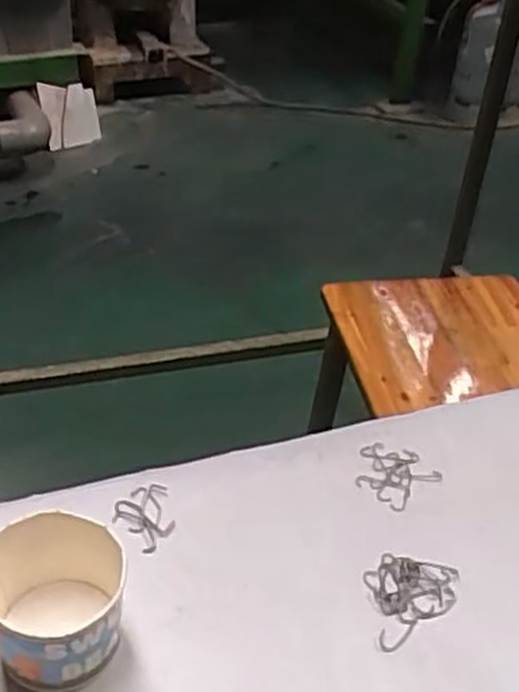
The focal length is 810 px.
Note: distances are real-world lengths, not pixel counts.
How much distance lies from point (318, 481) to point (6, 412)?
1.110 meters

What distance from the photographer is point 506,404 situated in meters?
0.745

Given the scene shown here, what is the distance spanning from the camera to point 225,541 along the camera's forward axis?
61.2 cm

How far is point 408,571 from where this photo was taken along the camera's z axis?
1.954ft

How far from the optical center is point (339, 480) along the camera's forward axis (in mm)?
665

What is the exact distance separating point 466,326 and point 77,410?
78.2cm

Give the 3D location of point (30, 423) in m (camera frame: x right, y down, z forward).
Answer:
(-0.470, 0.160, 1.630)

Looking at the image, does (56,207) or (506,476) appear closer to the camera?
(506,476)

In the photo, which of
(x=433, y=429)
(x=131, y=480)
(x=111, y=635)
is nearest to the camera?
(x=111, y=635)

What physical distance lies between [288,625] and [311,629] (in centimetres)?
1.6

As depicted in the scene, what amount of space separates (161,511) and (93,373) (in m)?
0.897

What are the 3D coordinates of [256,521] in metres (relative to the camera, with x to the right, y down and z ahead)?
(-0.003, 0.136, 0.631)

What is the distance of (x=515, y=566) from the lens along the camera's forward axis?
60.5 cm

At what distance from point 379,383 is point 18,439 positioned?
0.910 m

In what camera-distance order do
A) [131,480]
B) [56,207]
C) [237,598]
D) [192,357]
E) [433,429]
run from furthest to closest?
1. [56,207]
2. [192,357]
3. [433,429]
4. [131,480]
5. [237,598]

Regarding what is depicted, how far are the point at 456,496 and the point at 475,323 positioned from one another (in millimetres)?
607

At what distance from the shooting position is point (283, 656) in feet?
1.767

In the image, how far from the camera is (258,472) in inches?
26.49

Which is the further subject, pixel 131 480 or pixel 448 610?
pixel 131 480

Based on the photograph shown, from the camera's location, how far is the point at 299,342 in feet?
5.104

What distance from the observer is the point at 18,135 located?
2.630 metres

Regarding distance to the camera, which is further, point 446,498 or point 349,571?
point 446,498

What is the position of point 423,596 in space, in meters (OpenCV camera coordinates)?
(0.115, 0.177, 0.580)
